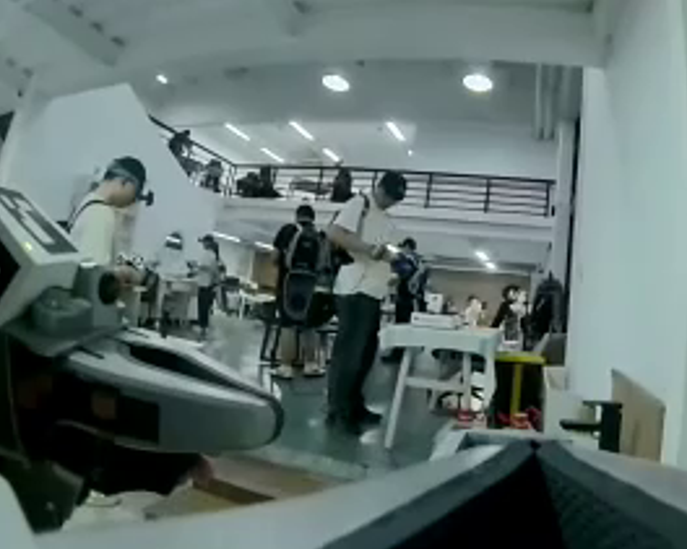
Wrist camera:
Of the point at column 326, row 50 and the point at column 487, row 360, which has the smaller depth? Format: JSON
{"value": "point at column 487, row 360"}

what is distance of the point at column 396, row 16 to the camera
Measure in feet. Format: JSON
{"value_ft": 7.2}

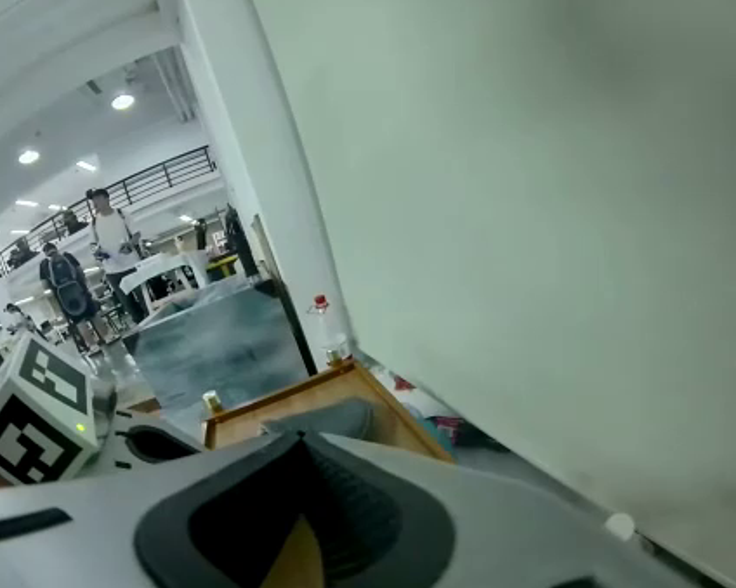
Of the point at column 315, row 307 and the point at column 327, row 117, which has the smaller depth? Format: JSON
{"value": "point at column 327, row 117"}

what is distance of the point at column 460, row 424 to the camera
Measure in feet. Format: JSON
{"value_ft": 1.6}

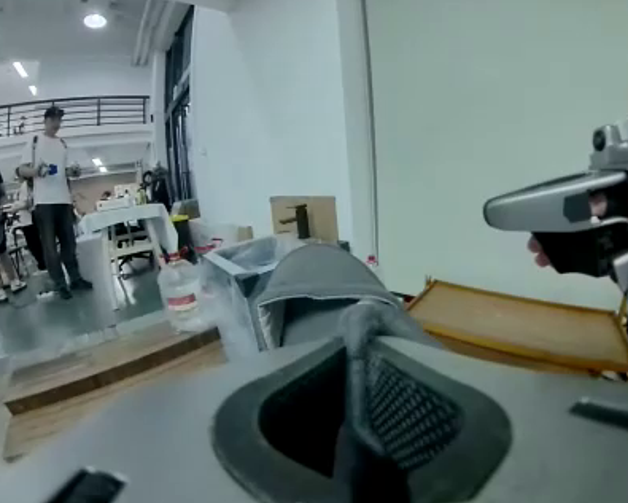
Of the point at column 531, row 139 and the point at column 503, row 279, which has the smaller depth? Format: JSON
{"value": "point at column 531, row 139"}

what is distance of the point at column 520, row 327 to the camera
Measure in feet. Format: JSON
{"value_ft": 1.7}

